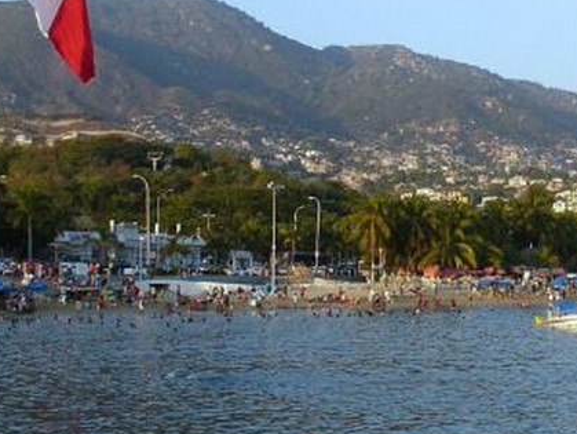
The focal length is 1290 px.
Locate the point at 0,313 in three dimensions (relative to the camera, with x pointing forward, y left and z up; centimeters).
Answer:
(7079, 1519, -516)

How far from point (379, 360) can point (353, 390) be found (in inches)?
447

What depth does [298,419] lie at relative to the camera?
31.8 metres

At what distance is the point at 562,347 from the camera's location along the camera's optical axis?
57429 millimetres

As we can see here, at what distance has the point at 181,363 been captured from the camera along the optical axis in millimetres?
47762

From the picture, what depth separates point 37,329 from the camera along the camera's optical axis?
64528mm

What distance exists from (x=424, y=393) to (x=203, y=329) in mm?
30830

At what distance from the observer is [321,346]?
56.2 meters

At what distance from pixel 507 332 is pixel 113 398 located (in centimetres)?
3662

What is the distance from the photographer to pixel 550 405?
34501 mm

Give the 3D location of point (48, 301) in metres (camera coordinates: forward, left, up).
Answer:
(80.91, 14.51, -5.16)

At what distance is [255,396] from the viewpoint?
37081mm

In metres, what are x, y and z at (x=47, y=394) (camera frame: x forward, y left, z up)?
(37.25, 6.72, -5.02)

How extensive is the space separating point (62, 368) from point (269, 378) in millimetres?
7662

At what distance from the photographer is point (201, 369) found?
148ft

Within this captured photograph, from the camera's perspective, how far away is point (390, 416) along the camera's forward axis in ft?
105
